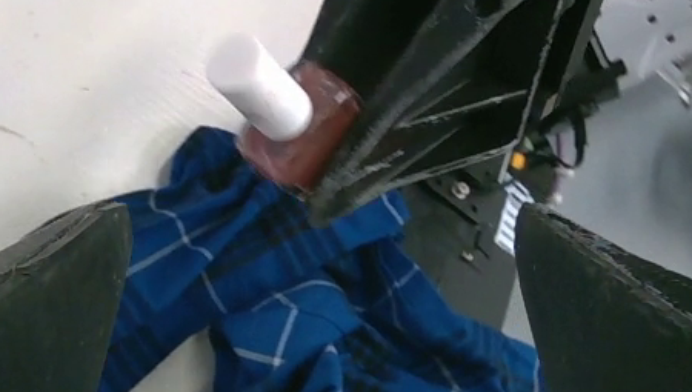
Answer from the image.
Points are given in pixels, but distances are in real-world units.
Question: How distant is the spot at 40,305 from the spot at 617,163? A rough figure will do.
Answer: 67 cm

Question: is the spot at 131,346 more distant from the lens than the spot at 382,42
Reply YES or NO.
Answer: YES

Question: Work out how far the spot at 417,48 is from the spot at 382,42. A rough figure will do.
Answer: 3 cm

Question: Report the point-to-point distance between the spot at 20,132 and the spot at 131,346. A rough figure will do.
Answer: 15 cm

